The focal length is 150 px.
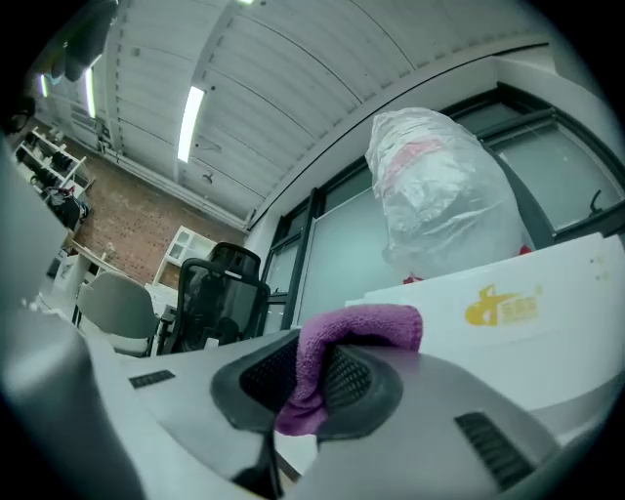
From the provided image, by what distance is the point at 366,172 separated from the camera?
1.472m

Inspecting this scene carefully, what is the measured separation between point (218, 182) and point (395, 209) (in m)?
3.020

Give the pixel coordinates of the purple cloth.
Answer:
(336, 337)

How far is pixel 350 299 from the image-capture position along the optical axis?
0.944 metres

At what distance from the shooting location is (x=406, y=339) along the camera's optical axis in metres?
0.070

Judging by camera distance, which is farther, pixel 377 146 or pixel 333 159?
pixel 333 159

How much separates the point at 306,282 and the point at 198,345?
0.986 metres

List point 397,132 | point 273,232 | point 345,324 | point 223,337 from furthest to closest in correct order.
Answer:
point 273,232
point 223,337
point 397,132
point 345,324

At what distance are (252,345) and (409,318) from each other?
9.5cm

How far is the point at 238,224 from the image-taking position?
2.833 m

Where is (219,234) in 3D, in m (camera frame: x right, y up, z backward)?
(-1.871, 0.395, -2.653)

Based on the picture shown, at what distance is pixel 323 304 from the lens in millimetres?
1101

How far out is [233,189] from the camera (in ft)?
7.945

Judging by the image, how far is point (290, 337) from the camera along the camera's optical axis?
94 millimetres

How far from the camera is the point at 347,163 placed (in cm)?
158.9

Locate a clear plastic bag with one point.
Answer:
(445,190)

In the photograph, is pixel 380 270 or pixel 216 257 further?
pixel 380 270

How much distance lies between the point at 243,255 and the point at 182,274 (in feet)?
1.101

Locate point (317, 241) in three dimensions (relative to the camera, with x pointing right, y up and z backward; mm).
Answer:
(49, 134, -1527)
